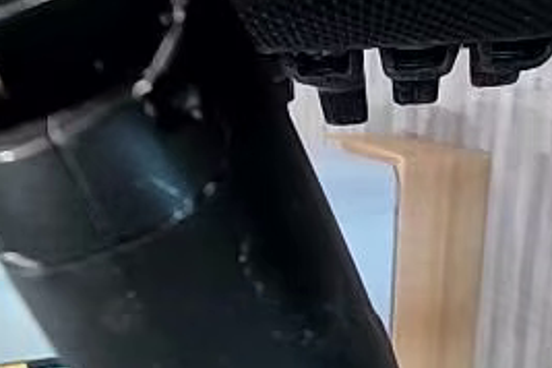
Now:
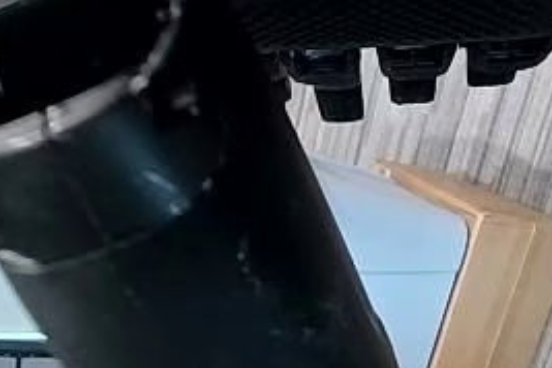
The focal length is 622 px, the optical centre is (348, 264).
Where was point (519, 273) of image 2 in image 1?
[449, 200]
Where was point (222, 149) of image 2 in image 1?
on the gripper
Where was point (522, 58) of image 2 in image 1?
on the gripper
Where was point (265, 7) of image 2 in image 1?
on the gripper
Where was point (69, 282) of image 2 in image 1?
on the gripper
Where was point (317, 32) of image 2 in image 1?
on the gripper
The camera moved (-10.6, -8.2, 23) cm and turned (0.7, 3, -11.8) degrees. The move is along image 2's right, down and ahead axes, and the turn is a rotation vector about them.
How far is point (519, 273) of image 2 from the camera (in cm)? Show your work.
Match in image 1: (449, 200)
Lens distortion: small
Corrected for the turn = (449, 200) rotated by (-0.7, -3, 11.8) degrees = (426, 227)
Shift in x = 426 - 519 = -93 px
Pixels from centre = 426 - 348 = 78 px
Depth = (focal length * move right - pixels from centre * move ahead) / shift = (622 * (-10.6) - 78 * 23) / (-93) = (-6593.2 - 1794) / (-93) = -8387.2 / (-93) = 90.2 cm
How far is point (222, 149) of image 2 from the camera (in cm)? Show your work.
Match in image 1: it moves with the camera, so can't triangulate
Estimated depth ≈ 5.3 cm
